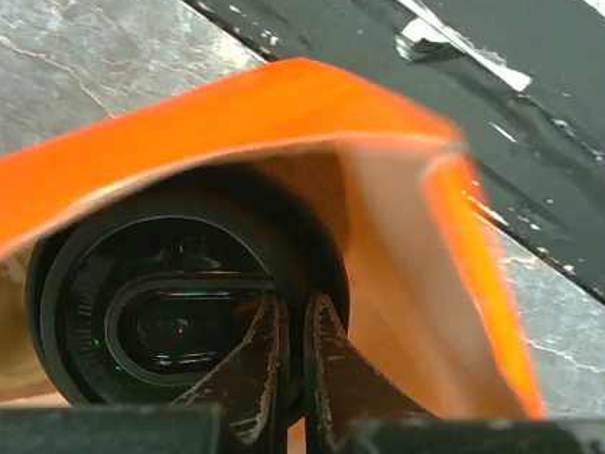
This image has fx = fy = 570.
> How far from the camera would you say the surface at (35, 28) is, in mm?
Approximately 301 mm
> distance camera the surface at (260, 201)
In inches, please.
Approximately 6.0 in
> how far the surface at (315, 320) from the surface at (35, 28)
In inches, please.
Approximately 10.3 in
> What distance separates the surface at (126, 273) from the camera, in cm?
Approximately 15.0 cm
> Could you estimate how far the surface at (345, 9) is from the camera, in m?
Approximately 0.292 m
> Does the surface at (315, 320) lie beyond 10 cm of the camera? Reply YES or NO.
YES
